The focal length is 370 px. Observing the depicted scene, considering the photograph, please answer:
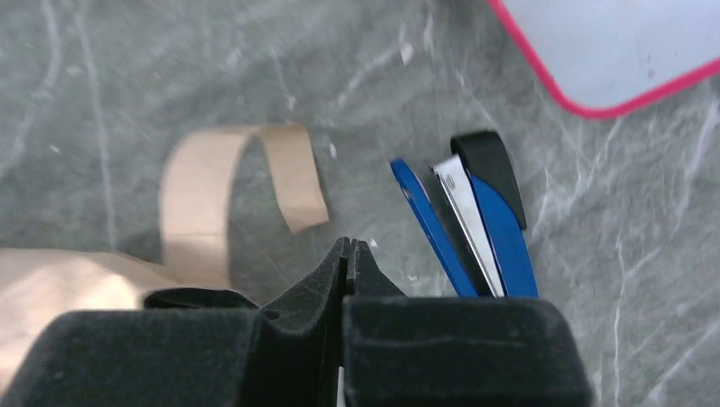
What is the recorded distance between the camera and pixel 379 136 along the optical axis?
0.236m

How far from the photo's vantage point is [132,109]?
0.239 meters

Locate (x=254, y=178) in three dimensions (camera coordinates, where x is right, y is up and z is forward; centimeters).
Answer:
(-7.4, 1.5, 24.4)

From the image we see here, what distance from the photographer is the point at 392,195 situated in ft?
0.794

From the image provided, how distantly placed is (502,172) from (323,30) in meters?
0.138

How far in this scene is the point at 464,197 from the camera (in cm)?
21.7

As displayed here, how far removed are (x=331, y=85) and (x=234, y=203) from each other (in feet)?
0.332

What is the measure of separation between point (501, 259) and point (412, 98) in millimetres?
113

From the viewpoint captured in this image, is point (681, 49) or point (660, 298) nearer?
point (681, 49)

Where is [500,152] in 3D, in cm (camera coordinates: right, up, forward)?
(7.6, 2.8, 20.9)

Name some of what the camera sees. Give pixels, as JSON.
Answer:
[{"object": "curled tan strap", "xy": [212, 186]}]

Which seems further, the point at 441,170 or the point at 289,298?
the point at 441,170

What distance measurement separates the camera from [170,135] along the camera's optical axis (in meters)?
0.241

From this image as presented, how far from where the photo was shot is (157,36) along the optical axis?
230mm

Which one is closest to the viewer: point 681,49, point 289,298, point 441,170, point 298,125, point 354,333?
point 354,333

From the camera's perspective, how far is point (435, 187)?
0.235m

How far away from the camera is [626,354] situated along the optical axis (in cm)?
25.4

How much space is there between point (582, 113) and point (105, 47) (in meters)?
0.288
